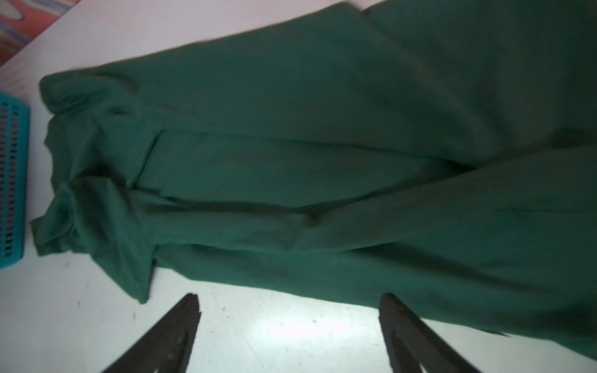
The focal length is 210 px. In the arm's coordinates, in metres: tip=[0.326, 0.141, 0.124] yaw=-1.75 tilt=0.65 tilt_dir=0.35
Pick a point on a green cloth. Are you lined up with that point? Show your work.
Green cloth: at (345, 154)
Spot straight below the gripper: (325, 253)
Error right in the image ≈ 0.020 m
Error up in the image ≈ 0.084 m
Image right, in the arm's axes = (cos(yaw), sin(yaw)) = (cos(-1.75), sin(-1.75)) = (-0.178, -0.984)
Image up, in the arm's axes = (-sin(yaw), cos(yaw)) = (0.984, -0.178)
Move = error right × image right + error up × image up = 0.020 × (-0.178, -0.984) + 0.084 × (0.984, -0.178) = (0.079, -0.035) m
Goal = tip + move = (0.326, 0.141) + (0.079, -0.035) = (0.405, 0.106) m
Distance to move = √(0.079² + (-0.035)²) = 0.086 m
Lined up (within 0.02 m)? 0.086 ≥ 0.02, so no
